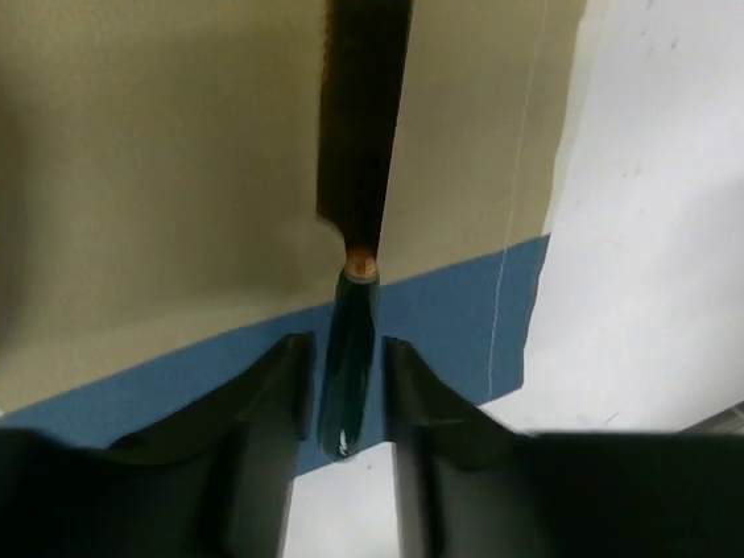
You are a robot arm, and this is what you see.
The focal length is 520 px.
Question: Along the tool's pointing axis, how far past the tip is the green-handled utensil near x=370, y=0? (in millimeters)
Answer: 45

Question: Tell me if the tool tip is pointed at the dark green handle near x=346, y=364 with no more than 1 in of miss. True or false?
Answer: true

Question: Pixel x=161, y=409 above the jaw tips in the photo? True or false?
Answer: false

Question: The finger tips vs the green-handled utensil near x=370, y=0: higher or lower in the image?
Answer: lower

